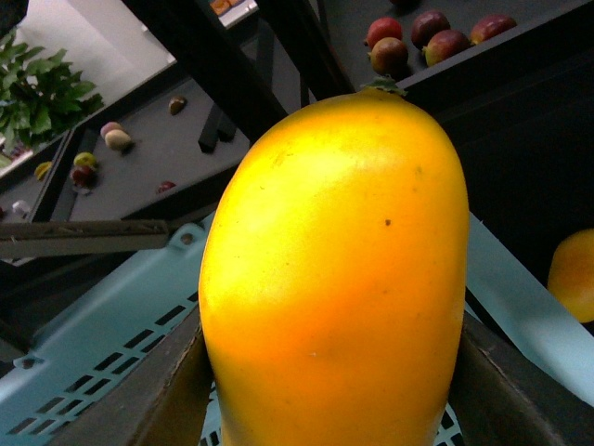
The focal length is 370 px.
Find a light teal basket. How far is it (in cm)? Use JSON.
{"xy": [93, 321], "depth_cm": 23.9}
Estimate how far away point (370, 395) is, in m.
0.068
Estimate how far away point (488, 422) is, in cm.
7.3
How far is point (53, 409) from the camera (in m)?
0.266
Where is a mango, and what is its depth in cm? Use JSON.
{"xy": [338, 270], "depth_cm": 6.4}
